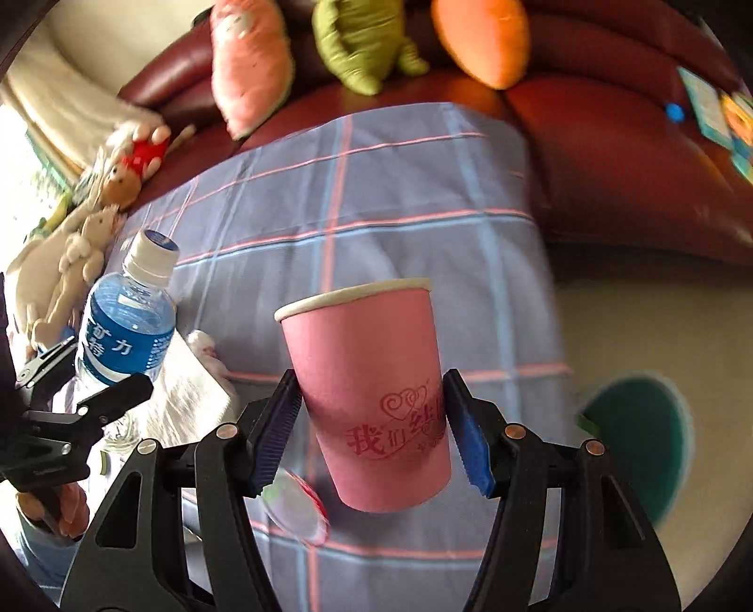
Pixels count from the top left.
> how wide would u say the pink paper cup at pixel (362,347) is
49 mm
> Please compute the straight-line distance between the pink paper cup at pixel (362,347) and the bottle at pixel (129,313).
130 mm
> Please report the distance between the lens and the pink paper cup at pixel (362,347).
88 mm
